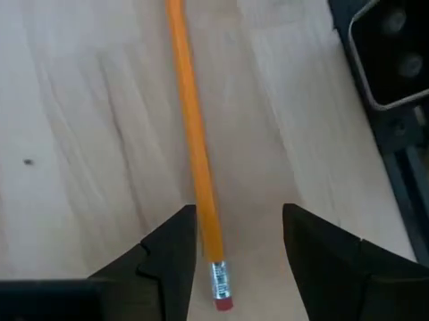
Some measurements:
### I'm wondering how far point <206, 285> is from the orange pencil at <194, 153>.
5.5 cm

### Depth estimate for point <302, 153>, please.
12.9 cm

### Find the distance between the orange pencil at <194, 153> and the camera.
12.0 cm

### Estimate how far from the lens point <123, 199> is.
11.6 cm

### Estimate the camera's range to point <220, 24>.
13.1 cm

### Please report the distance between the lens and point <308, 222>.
8.7 cm

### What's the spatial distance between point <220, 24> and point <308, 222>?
9.5 cm

